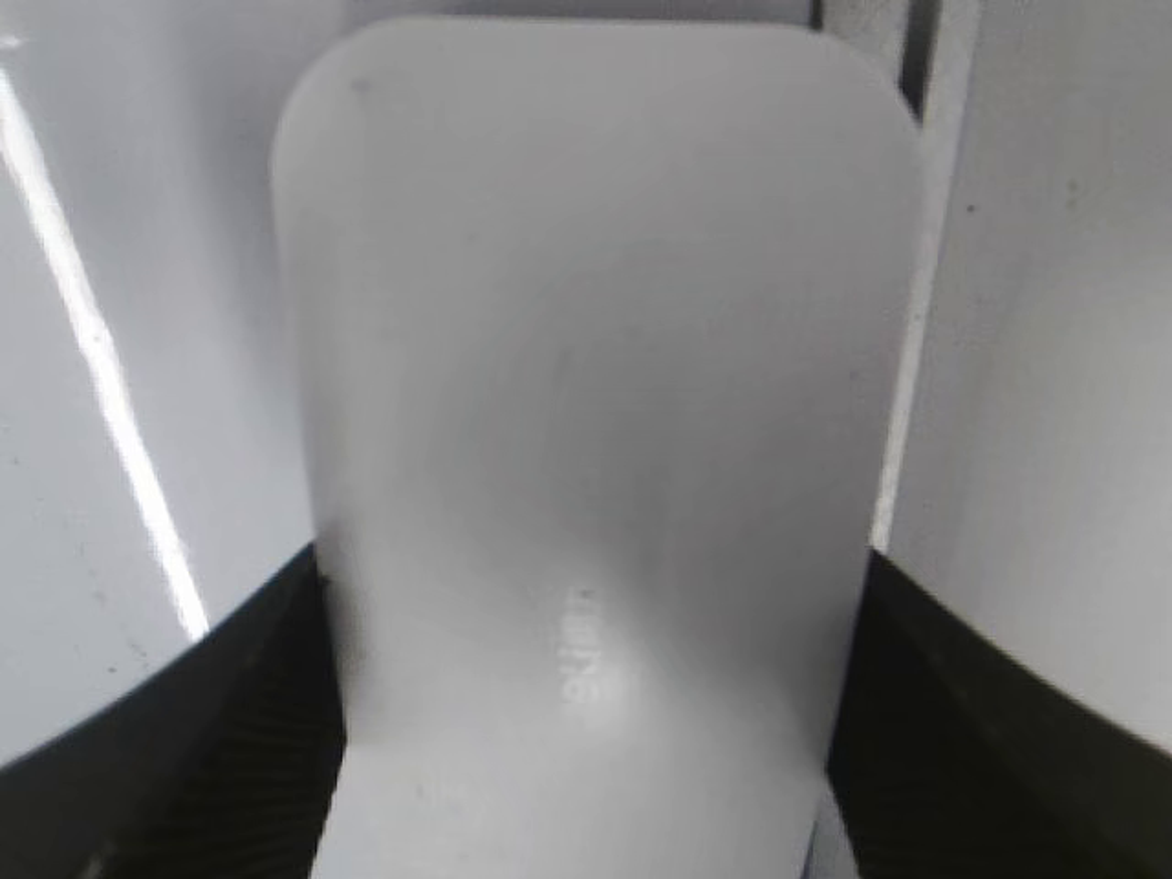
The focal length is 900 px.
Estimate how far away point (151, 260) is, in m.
0.129
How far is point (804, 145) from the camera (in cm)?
8.7
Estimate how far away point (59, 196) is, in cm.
12.5
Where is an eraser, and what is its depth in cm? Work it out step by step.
Pixel: (596, 367)
Edges: (310, 447), (881, 447)
Apparent span = 881 - 310 = 571 px
Real span ≈ 6.5 cm
Depth = focal length · real span / apparent span = 900 · 6.5 / 571 = 10.2 cm
